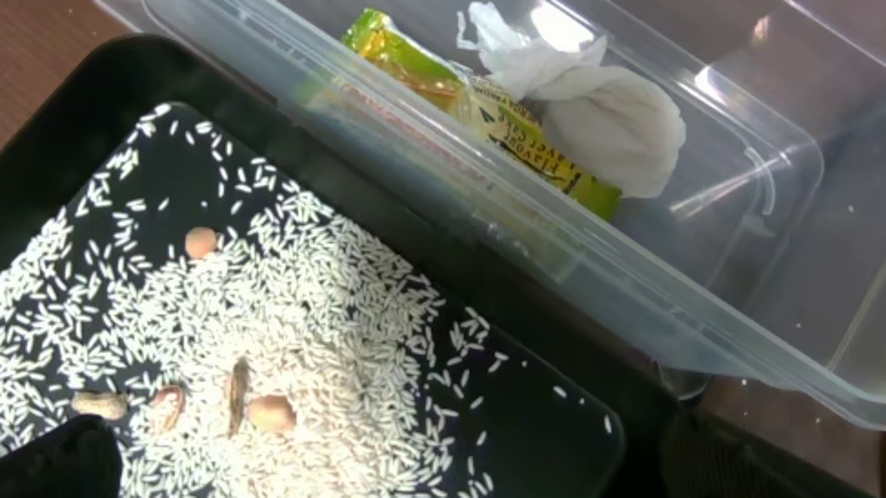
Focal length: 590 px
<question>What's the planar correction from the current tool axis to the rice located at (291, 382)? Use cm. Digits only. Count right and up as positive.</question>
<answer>[-3.7, -8.3]</answer>
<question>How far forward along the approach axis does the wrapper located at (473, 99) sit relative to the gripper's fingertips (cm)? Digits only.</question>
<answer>17.5</answer>
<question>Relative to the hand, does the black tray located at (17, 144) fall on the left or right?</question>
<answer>left</answer>
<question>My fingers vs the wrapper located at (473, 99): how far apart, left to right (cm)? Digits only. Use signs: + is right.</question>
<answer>3.7</answer>
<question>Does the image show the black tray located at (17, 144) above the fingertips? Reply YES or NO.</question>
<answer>YES.</answer>
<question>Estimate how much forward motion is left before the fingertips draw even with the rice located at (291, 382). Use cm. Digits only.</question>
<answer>11.4</answer>
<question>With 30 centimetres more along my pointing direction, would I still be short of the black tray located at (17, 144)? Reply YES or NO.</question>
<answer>NO.</answer>
